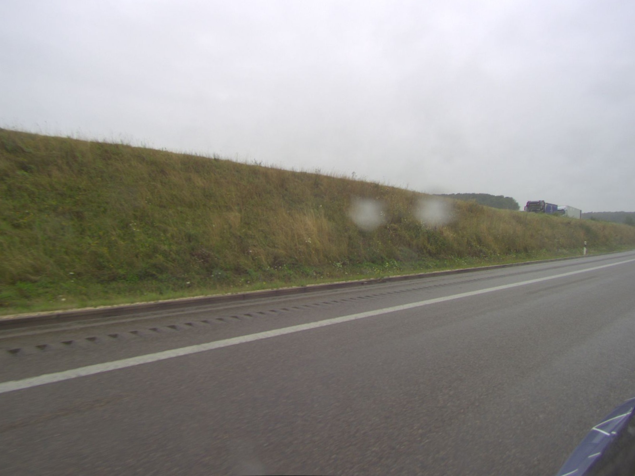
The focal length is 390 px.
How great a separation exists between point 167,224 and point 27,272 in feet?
15.2

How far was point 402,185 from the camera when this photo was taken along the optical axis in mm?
30549

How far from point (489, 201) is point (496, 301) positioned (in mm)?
30416

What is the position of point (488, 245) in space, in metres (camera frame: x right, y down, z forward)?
(11.46, 0.47, 27.49)

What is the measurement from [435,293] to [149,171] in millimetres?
11797

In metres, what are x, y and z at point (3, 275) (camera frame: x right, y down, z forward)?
(-7.25, 0.83, 8.62)

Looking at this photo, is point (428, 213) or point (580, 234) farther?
point (580, 234)

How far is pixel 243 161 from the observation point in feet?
67.7

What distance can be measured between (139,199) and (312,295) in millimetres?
7740

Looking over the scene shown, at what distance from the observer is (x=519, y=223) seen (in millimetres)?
36486

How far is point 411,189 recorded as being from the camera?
3162 cm

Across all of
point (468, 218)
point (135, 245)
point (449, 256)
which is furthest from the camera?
point (468, 218)

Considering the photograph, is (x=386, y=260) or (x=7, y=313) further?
(x=386, y=260)

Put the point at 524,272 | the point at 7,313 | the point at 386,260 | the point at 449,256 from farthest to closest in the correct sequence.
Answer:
the point at 449,256 > the point at 386,260 > the point at 524,272 > the point at 7,313

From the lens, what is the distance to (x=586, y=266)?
20.2 meters

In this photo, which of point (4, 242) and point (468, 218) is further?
point (468, 218)

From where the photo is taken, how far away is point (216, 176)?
696 inches

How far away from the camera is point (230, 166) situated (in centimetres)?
1926

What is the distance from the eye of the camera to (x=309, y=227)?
56.2 feet

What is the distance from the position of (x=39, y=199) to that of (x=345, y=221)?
13.2 m

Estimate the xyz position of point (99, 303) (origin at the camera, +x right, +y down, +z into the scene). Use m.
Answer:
(-4.25, 1.23, 7.38)

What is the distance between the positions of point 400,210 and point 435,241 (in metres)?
2.81

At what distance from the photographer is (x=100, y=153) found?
48.8 feet
